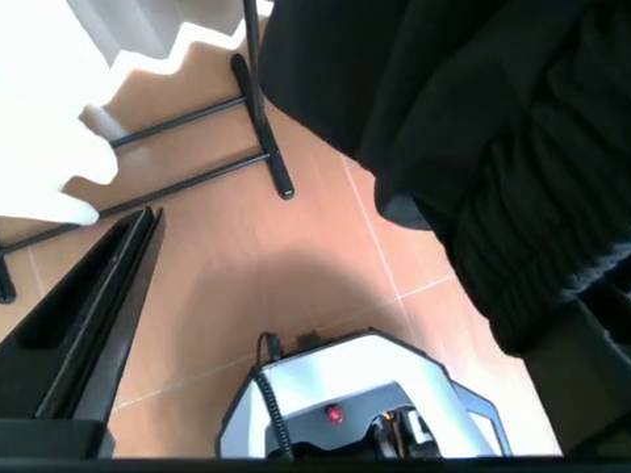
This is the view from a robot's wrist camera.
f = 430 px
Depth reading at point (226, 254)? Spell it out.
one hundred eleven centimetres

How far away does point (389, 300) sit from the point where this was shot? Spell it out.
one hundred fifteen centimetres

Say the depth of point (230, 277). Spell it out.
one hundred eleven centimetres

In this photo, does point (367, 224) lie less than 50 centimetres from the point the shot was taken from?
no

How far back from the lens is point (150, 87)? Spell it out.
one hundred thirteen centimetres

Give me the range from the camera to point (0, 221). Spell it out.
one hundred seven centimetres

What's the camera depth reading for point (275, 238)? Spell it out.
one hundred thirteen centimetres

